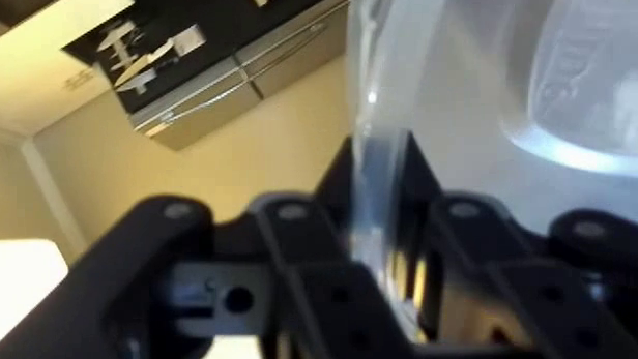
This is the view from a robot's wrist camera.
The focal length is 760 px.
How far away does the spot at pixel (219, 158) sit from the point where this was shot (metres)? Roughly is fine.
~3.60 metres

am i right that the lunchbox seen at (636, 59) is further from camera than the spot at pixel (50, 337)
yes

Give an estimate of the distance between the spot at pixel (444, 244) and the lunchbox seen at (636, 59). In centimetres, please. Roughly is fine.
~10 centimetres

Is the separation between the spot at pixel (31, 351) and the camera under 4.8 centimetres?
no

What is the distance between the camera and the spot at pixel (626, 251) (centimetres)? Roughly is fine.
~12 centimetres

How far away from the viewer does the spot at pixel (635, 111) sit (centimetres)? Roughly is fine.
~20 centimetres

